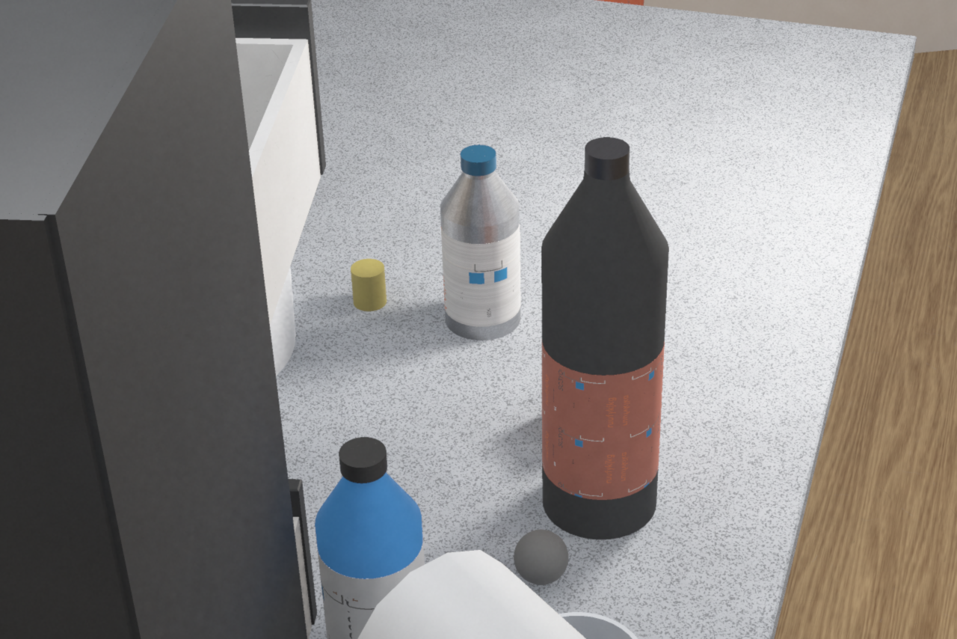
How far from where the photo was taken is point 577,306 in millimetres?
1137

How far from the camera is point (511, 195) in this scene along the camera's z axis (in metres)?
1.416

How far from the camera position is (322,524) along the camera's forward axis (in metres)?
1.072

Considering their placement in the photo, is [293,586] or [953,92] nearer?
[293,586]

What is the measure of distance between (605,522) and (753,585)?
11.7 centimetres

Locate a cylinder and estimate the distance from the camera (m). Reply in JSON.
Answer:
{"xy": [368, 284], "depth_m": 1.487}

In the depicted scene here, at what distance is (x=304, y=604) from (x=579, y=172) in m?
0.680

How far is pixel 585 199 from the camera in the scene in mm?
1118

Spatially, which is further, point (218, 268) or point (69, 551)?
point (218, 268)

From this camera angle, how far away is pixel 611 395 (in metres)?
1.175

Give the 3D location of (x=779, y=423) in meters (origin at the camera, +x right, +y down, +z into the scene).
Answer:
(0.245, 0.084, 1.362)

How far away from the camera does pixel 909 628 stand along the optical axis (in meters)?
2.332

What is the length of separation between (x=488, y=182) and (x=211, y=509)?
2.005ft

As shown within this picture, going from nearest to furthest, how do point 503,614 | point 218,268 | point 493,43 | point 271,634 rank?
point 503,614
point 218,268
point 271,634
point 493,43

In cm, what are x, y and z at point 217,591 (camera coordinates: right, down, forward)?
(-13.4, 13.9, 85.6)

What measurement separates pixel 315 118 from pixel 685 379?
0.444 meters

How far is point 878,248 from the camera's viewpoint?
3.113 meters

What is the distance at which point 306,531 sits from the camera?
1.140m
